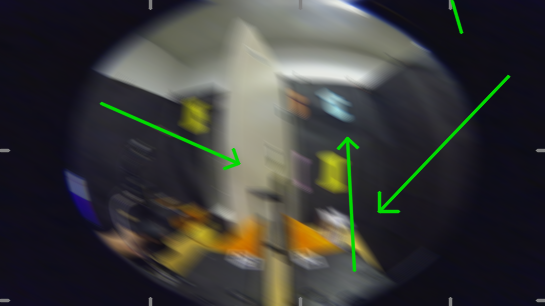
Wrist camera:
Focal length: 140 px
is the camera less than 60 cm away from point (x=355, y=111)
nope
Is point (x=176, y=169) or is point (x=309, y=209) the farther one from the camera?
point (x=309, y=209)
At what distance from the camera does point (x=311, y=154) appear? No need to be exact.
102 cm
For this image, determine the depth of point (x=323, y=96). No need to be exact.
102 cm
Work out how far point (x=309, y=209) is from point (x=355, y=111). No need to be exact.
105 cm
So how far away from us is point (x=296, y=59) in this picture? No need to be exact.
109 cm
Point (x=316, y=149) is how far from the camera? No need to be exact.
102 cm
